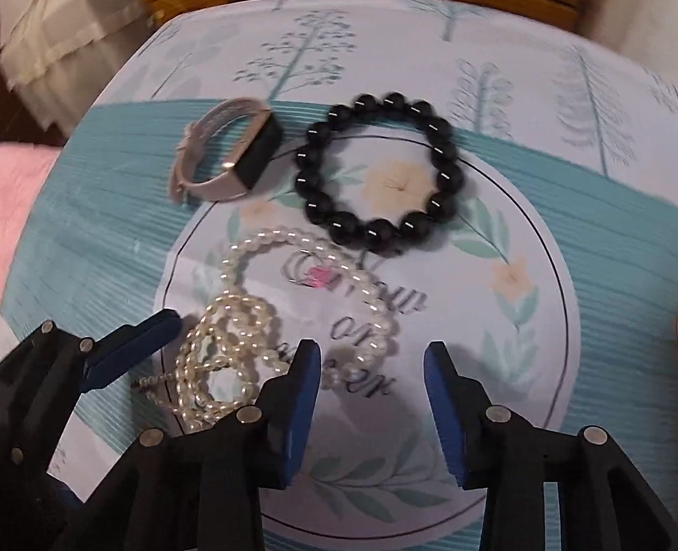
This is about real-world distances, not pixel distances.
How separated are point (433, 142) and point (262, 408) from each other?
0.132 meters

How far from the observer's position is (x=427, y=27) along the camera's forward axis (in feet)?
0.608

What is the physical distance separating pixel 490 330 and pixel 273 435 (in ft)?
0.299

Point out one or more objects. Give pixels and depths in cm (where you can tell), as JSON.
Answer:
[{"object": "beige smartwatch", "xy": [230, 159], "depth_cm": 14.8}, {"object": "pink stone", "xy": [315, 276], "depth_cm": 14.0}, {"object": "black bead bracelet", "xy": [383, 169]}]

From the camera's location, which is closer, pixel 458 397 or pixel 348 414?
pixel 458 397

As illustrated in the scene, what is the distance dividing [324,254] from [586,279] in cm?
11.7

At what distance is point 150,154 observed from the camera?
7.18 inches

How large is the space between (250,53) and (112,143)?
12.2 centimetres

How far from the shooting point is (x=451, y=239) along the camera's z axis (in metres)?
0.136

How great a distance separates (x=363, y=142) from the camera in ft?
0.517

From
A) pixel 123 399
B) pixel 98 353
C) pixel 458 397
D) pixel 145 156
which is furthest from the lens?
pixel 145 156

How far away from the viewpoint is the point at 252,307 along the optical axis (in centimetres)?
14.0

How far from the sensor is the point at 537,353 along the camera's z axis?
116 mm

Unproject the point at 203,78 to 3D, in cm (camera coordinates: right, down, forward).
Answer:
(-10.1, -14.0, 20.0)

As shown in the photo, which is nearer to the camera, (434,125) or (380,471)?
(380,471)

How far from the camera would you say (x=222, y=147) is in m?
0.171

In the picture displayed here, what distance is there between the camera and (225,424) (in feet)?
0.251

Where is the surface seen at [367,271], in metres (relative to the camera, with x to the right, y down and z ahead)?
(0.011, -0.002, 0.137)
